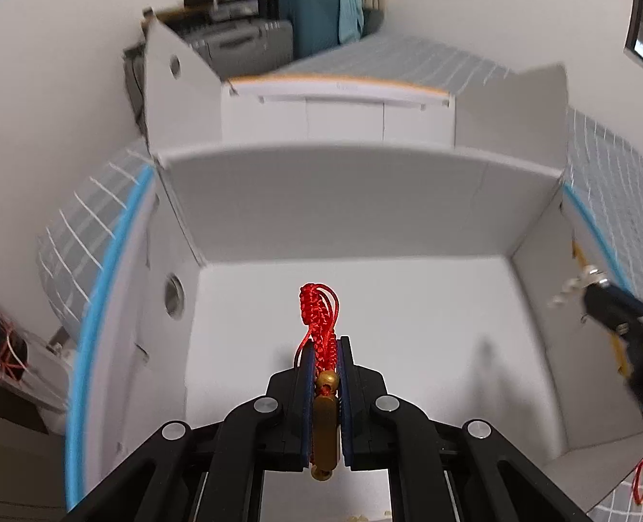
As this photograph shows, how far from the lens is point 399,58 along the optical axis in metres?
0.761

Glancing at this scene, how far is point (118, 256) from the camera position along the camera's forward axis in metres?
0.125

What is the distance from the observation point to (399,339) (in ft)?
0.739

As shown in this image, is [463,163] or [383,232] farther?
[383,232]

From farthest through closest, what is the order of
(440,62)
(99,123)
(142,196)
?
1. (440,62)
2. (99,123)
3. (142,196)

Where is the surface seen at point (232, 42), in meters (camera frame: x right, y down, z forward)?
(-0.222, -0.548, 0.563)

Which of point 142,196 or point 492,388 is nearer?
point 142,196

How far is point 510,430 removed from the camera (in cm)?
17.5

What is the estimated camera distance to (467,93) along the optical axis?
0.343m

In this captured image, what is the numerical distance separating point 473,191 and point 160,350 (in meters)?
0.257

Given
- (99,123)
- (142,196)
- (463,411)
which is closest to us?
(142,196)

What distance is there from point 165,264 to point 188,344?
69mm

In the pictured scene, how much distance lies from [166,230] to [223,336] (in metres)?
0.094

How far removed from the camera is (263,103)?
0.360m

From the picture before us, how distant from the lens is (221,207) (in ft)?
0.684

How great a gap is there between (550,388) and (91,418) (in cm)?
33.4

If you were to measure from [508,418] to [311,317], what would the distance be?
7.76 inches

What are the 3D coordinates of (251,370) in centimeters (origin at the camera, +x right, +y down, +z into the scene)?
(-5.2, 8.2, 20.6)

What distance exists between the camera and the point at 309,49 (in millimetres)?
768

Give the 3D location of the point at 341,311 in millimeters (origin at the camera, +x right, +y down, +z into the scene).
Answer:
(16, 41, 239)

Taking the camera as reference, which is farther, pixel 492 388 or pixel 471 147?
pixel 471 147

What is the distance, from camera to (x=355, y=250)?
10.29 inches

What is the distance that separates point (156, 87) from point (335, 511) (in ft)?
1.063
